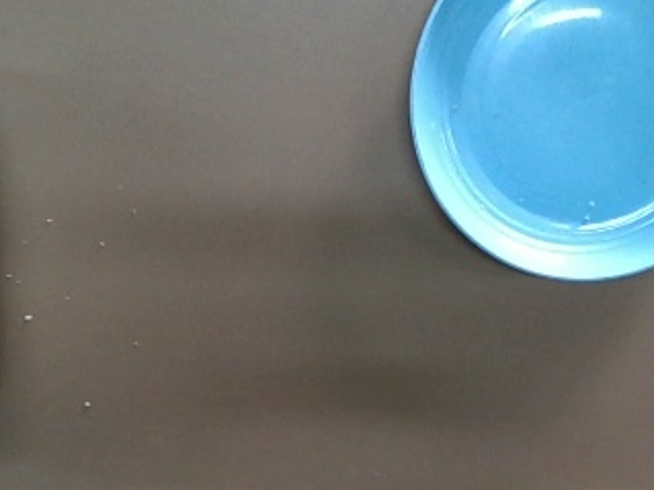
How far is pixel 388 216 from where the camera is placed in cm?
46.5

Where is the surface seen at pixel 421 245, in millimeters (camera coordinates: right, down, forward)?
(56, 1, 468)

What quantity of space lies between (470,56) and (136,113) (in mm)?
187

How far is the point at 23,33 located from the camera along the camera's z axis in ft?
1.48

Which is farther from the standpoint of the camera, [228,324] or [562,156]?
[228,324]

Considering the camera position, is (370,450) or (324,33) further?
(370,450)

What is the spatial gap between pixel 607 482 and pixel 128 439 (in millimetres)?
312

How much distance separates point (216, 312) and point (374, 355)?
0.10 metres

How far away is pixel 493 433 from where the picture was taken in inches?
19.41

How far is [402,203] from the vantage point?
46.3 cm

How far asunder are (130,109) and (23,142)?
0.211 feet

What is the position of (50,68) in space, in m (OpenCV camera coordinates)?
(-0.151, -0.095, 0.455)

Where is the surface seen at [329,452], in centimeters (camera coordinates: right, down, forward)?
(0.2, 13.3, 50.1)

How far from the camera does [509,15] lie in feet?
1.41

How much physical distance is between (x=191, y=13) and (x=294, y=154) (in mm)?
92

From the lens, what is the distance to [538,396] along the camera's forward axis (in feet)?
1.60

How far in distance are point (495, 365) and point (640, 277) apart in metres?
0.10

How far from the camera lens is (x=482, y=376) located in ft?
1.59

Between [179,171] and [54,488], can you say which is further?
[54,488]

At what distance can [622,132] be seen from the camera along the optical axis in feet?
1.45

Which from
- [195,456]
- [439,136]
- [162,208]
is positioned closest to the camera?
[439,136]

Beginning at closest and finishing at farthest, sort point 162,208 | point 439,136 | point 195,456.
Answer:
point 439,136
point 162,208
point 195,456

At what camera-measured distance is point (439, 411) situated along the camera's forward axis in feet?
1.61
